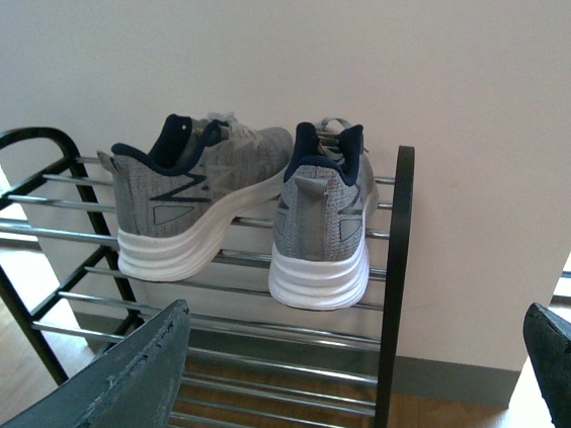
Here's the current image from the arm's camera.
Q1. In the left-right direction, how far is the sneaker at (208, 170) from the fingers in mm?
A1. left by 108

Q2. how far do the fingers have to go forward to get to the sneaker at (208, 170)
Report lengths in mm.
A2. 245

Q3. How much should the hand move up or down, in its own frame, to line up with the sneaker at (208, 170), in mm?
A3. down by 64

